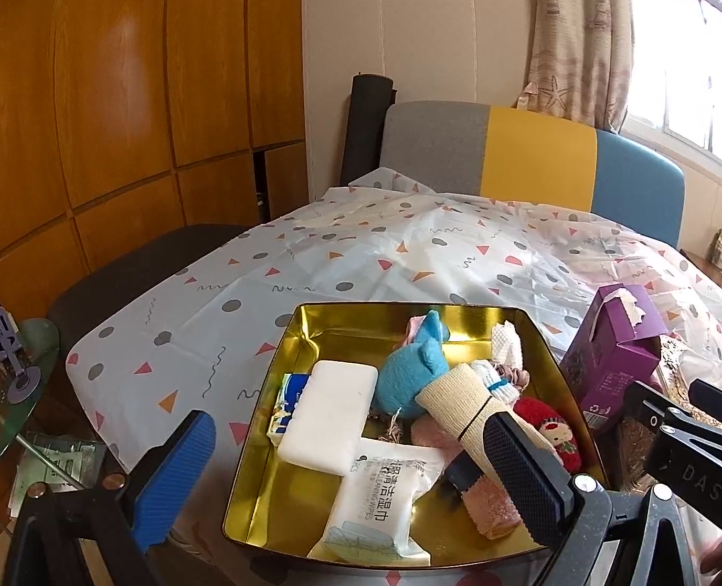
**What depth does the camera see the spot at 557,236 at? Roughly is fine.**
77 cm.

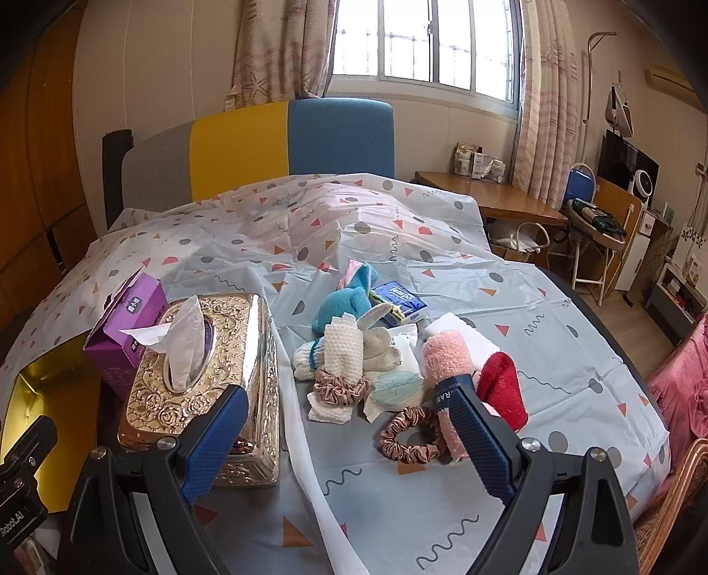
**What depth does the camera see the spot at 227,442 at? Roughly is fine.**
9 cm.

